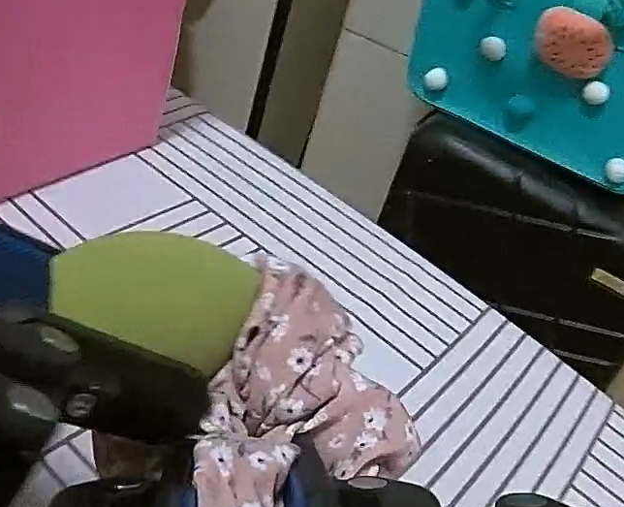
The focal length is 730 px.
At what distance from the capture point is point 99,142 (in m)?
0.301

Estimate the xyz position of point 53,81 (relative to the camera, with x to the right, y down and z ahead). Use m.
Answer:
(-0.098, -0.067, 0.259)

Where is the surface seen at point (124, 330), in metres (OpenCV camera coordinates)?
(-0.038, 0.015, 0.142)

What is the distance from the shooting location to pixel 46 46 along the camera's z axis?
0.802 ft

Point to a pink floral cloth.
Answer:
[283,396]

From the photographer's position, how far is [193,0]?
1.207m

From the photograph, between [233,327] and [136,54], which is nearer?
[233,327]

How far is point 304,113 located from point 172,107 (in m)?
0.831

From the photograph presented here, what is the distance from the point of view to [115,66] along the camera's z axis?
281mm

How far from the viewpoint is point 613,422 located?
0.898 feet

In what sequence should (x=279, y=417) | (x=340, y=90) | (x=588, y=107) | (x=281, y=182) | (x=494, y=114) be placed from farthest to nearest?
(x=340, y=90), (x=494, y=114), (x=588, y=107), (x=281, y=182), (x=279, y=417)

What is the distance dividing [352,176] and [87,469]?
3.052 ft

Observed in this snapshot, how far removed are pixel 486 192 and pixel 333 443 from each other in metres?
0.643

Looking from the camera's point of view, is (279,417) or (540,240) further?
(540,240)

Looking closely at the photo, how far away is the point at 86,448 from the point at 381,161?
2.957 feet

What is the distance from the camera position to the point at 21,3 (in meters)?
0.224

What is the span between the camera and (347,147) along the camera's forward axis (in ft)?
3.545

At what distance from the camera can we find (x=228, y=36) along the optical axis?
49.04 inches
